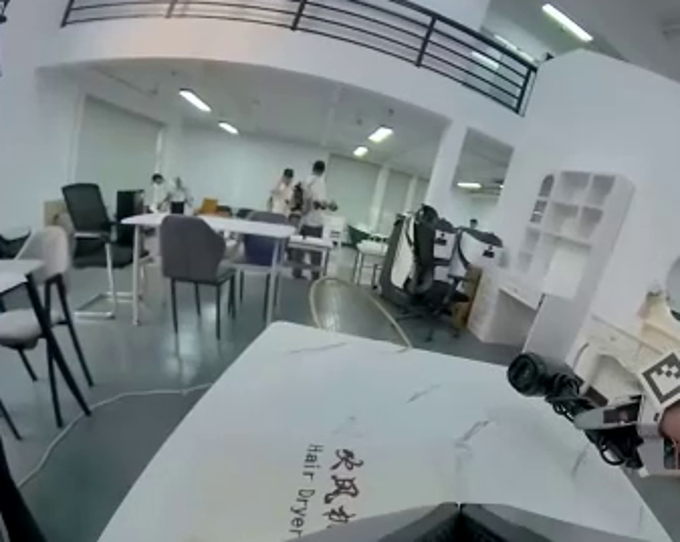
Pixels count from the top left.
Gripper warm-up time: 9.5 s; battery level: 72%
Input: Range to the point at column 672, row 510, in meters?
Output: 0.63m
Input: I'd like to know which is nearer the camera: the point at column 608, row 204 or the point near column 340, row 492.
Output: The point near column 340, row 492
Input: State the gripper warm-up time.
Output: The gripper warm-up time is 9.5 s.
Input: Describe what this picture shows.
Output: A bright indoor space with tables, chairs and a few people in the background, seen from behind a white marbled tabletop with a black device at its right edge.
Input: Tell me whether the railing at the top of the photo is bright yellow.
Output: No, it's black.
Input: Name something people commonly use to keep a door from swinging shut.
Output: A doorstop
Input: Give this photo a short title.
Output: Workspace Beneath a Railed Balcony
